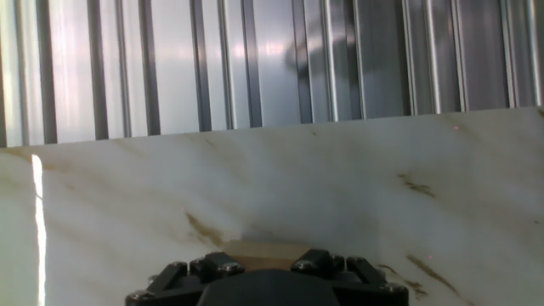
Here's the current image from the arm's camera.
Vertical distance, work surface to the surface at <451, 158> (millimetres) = 0
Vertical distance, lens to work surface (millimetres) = 297
